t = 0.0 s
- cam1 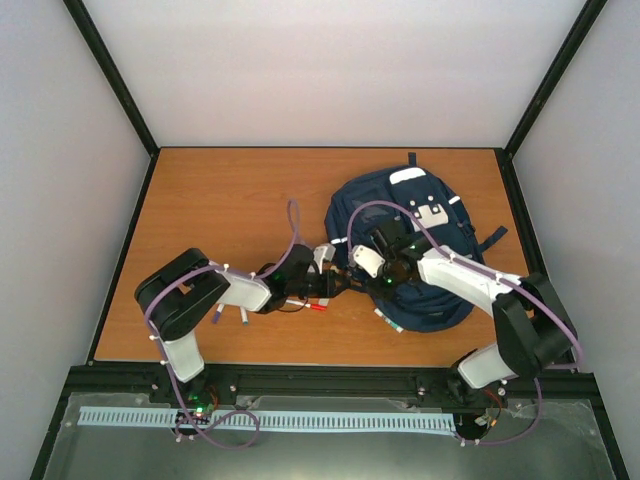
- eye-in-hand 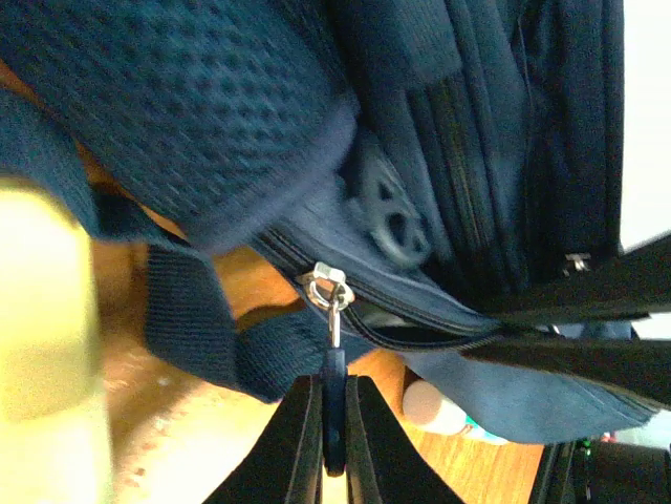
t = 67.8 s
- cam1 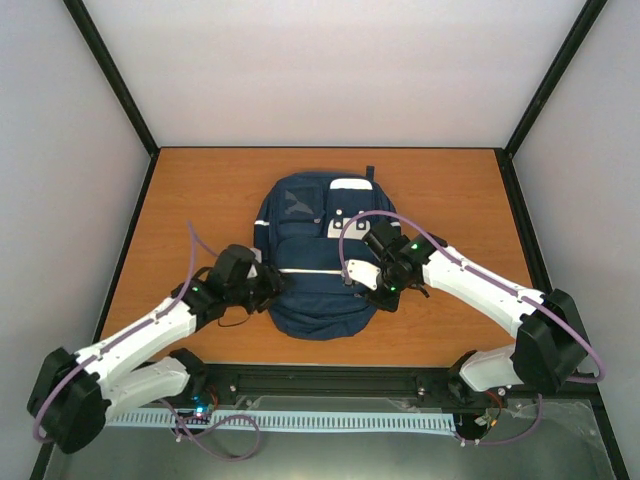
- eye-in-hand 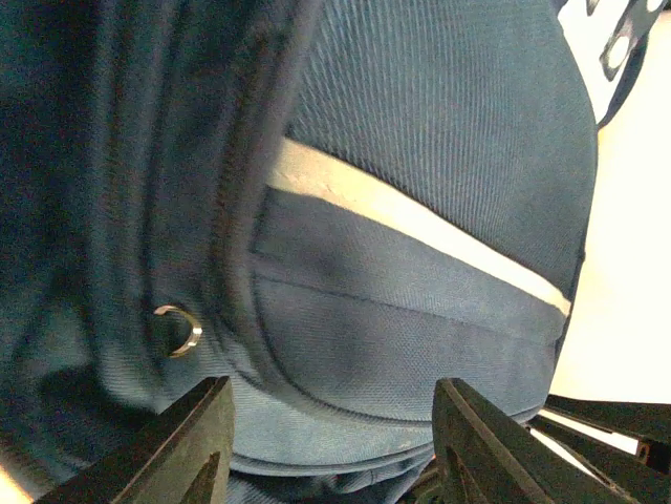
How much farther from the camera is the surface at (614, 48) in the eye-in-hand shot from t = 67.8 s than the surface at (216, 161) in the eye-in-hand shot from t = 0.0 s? 6.1 in
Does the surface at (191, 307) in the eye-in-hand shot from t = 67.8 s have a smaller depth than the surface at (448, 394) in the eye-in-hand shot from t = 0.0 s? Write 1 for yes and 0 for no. 1
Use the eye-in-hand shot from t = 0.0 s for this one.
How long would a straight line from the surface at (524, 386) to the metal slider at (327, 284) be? about 3.8 in
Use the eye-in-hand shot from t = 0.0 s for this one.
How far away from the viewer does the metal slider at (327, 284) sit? about 3.5 in
